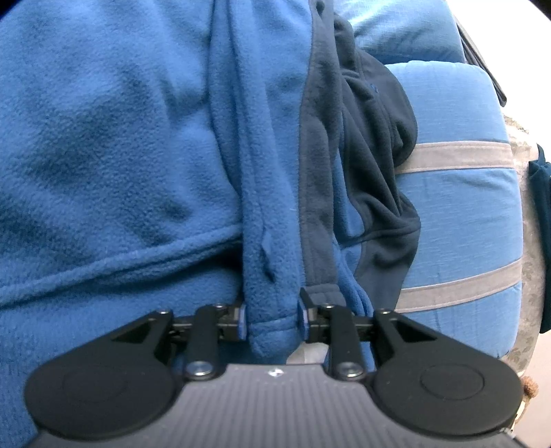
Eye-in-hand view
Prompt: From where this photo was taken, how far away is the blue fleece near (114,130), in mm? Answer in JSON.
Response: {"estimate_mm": 82}

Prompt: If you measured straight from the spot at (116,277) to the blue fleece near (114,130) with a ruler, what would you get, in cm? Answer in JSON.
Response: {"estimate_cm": 6.0}

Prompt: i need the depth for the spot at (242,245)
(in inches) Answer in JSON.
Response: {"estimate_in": 5.2}

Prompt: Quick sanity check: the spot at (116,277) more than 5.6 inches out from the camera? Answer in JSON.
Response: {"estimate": false}

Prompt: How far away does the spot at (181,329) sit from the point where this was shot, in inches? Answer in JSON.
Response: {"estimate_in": 3.3}

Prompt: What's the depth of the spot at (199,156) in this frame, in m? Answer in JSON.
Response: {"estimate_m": 0.121}

